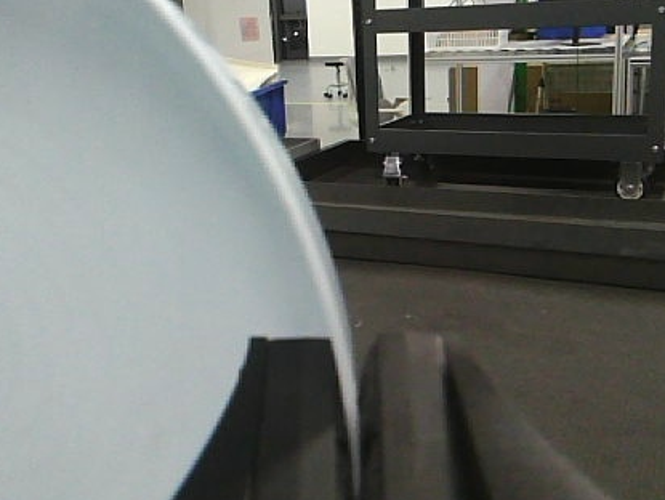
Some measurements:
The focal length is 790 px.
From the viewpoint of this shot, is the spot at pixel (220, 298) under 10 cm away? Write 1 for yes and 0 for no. 0
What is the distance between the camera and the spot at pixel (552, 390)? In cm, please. 78.7 cm.
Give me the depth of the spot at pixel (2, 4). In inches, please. 5.4 in.
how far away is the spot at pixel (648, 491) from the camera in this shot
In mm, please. 636 mm.
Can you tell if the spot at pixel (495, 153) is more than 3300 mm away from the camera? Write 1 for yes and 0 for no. 0
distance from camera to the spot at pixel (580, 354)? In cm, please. 85.4 cm.
